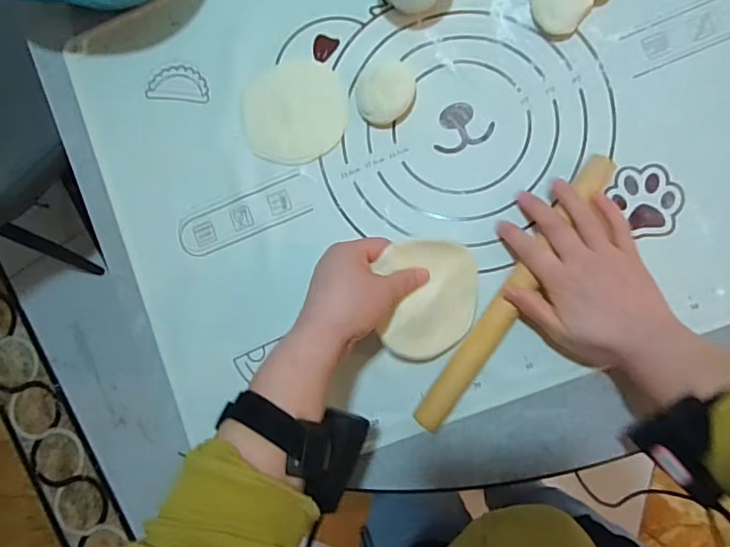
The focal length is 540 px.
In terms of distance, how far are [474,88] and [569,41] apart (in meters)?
0.10

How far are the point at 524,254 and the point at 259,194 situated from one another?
25.9cm

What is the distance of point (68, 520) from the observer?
1.41 meters

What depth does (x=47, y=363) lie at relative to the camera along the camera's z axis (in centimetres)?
140.8

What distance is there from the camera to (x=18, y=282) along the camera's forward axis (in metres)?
1.44

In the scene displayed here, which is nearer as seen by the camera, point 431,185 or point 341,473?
point 341,473

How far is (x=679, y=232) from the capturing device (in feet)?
1.58

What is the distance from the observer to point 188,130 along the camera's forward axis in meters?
0.55

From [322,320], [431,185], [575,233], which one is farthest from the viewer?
[431,185]

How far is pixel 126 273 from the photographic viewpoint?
1.810ft

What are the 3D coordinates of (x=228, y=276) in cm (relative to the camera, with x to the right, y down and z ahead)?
(-13.5, 0.3, 53.3)

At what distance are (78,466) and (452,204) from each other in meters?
1.34

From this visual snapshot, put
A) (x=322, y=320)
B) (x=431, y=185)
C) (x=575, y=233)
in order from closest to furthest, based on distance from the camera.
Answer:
(x=322, y=320)
(x=575, y=233)
(x=431, y=185)

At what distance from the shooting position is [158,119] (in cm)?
55.2

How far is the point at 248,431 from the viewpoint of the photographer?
0.34 meters

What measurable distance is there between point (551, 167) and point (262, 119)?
28.0cm

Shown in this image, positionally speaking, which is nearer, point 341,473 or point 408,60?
point 341,473

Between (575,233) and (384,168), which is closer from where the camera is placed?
(575,233)

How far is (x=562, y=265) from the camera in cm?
45.3

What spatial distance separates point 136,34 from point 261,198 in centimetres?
22.3

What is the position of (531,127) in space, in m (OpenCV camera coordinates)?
(0.155, -0.136, 0.503)

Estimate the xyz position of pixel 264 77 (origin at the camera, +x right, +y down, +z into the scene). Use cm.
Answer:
(-10.0, -19.4, 53.8)

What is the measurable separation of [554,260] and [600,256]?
35 millimetres
